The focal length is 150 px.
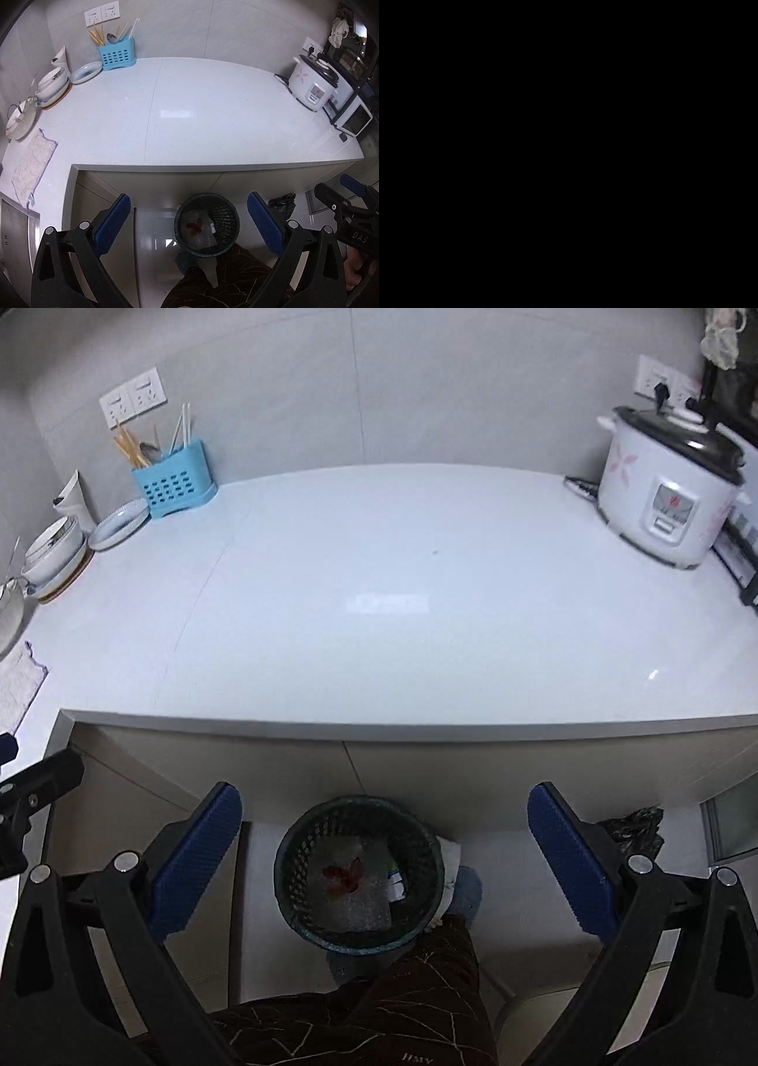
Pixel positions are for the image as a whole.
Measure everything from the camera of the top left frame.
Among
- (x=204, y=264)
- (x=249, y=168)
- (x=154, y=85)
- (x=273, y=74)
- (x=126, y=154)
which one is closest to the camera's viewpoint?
(x=126, y=154)

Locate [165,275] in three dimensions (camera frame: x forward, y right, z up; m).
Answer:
(0.801, -0.163, -0.882)

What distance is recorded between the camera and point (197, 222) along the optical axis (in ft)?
2.170

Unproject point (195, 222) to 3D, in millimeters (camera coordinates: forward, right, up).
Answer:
(659, 38, -328)

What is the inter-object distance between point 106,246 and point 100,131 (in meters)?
0.354

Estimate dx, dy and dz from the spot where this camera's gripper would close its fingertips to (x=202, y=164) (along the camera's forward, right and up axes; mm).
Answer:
(188, 31, 17)

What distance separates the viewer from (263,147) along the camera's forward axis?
1.164 feet

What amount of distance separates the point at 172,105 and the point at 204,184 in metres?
0.286

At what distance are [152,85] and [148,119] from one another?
16.6 cm

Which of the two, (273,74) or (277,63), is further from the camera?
(273,74)

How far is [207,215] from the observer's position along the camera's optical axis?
0.713 m

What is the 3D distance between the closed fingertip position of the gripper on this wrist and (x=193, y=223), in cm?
60.0

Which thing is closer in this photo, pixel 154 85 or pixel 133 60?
pixel 154 85

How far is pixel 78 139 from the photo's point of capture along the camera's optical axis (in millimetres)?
323

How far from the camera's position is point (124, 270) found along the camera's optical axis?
1.925 ft

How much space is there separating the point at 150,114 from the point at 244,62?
56.8cm

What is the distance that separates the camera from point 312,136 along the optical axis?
0.410 metres

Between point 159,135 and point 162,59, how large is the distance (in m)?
0.449

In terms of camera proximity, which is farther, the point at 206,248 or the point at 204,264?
the point at 204,264

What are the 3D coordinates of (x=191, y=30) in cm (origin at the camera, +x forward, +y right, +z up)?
(45.2, 1.4, 53.3)

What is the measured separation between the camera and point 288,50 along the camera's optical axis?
18.20 inches

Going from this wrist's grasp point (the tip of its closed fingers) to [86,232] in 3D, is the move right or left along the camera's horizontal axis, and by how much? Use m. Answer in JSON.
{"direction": "left", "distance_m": 0.056}

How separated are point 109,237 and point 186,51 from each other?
715 mm

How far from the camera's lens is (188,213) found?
27.53 inches

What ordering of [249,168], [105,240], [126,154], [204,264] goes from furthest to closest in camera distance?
[204,264] → [249,168] → [126,154] → [105,240]

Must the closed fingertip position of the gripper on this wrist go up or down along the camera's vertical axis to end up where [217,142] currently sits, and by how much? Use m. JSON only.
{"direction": "up", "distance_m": 0.067}

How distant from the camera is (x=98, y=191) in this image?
0.469 m
